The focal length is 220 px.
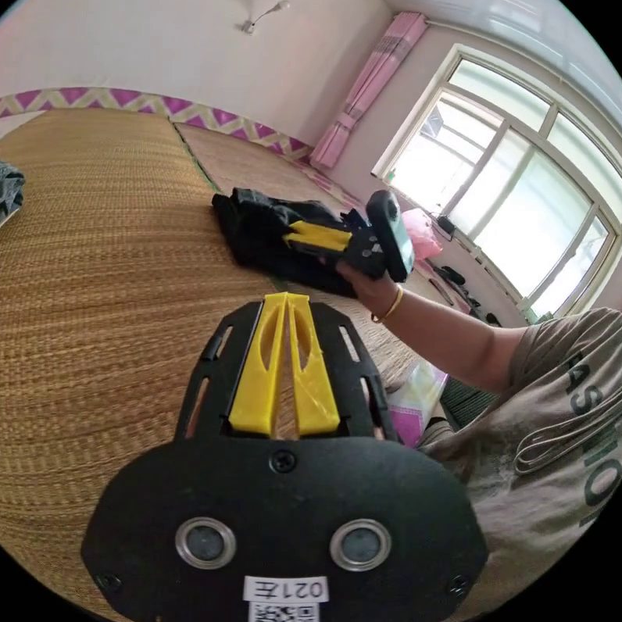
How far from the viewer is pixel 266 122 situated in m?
1.68

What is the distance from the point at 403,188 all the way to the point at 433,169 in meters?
0.38

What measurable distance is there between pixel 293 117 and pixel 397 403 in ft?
8.70

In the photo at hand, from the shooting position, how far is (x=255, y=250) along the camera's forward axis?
0.44m

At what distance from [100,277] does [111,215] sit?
0.651ft

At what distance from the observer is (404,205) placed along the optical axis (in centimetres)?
189.7

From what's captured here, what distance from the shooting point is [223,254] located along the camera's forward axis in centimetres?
42.8

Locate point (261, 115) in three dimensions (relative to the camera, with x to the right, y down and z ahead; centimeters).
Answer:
(-44.9, -192.7, 159.6)

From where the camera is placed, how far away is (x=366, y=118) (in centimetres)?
179.7

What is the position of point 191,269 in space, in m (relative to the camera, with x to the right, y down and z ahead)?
(-0.212, -0.071, 0.351)

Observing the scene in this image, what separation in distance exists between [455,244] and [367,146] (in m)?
1.36

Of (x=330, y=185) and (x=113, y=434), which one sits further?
(x=330, y=185)

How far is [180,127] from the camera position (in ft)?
3.44

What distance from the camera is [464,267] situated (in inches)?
66.64

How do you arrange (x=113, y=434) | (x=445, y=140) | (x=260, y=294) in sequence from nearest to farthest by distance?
(x=113, y=434) → (x=260, y=294) → (x=445, y=140)

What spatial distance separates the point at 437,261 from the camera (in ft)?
5.87

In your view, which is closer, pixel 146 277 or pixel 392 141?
pixel 146 277

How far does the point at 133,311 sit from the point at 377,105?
280.7 centimetres

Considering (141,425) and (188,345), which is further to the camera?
(188,345)

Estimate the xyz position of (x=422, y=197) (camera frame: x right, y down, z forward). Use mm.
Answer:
(1143, -1102, 1874)

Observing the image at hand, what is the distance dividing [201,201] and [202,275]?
318mm

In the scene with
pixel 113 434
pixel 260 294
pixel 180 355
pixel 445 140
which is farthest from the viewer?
pixel 445 140

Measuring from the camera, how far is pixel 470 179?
1526 millimetres
